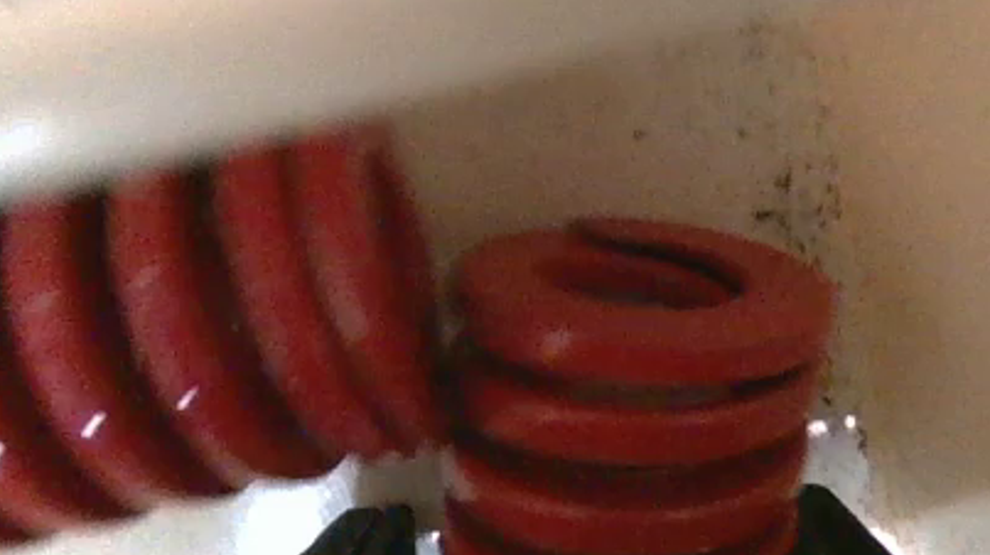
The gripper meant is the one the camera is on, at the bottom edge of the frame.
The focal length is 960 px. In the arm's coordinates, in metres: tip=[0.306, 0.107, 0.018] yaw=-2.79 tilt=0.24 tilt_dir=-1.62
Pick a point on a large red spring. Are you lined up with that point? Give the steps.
Large red spring: pixel (642, 359)
Going straight down, the gripper lands at: (564, 538)
Offset right in the picture ~ 0.005 m
Offset up in the picture ~ 0.028 m
Picture right, in the arm's axes = (cos(yaw), sin(yaw)) = (cos(-2.79), sin(-2.79)) = (-0.939, -0.344)
Picture up, in the arm's axes = (-sin(yaw), cos(yaw)) = (0.344, -0.939)
Move = offset right * picture right + offset up * picture up = 0.005 * (-0.939, -0.344) + 0.028 * (0.344, -0.939) = (0.005, -0.028) m
Goal = tip + move = (0.306, 0.107) + (0.005, -0.028) = (0.311, 0.079) m
Distance to move = sqrt(0.005**2 + (-0.028)**2) = 0.028 m
Lined up (within 0.02 m)? 0.028 >= 0.02, so no
